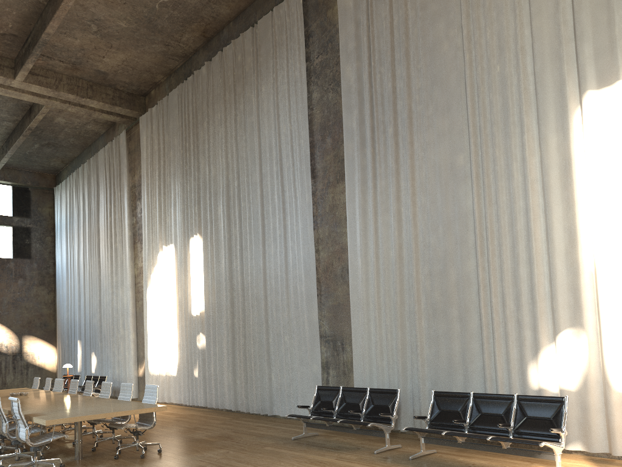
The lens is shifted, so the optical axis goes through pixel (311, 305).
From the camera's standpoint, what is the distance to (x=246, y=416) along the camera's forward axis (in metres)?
11.8

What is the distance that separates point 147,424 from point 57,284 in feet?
55.6

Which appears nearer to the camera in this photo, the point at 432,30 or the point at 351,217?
the point at 432,30

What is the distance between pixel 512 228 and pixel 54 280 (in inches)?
836

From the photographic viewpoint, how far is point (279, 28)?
11221 millimetres

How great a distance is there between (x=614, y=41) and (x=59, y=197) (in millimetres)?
21556

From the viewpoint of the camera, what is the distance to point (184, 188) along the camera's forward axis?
46.7 feet

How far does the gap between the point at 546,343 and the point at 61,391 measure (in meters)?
9.68

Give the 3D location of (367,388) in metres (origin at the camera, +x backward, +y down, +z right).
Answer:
(-8.22, 1.28, 0.86)

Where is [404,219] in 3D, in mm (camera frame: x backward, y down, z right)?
(-8693, -1408, 1528)

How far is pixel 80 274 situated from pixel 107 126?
5.57 metres

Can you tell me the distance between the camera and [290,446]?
321 inches

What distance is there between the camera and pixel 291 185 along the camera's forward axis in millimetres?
10826

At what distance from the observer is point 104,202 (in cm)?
1854

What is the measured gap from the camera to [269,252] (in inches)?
447

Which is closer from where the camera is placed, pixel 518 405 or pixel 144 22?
pixel 518 405

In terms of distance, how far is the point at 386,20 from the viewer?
8.94 metres

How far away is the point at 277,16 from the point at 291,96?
191cm

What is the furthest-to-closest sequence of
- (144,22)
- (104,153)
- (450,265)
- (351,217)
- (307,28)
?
(104,153)
(144,22)
(307,28)
(351,217)
(450,265)

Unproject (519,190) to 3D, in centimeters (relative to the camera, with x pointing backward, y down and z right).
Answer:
(-718, -155, 280)

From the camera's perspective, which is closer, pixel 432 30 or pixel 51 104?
pixel 432 30

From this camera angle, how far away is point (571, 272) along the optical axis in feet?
21.8

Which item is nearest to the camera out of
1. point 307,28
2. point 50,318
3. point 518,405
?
point 518,405
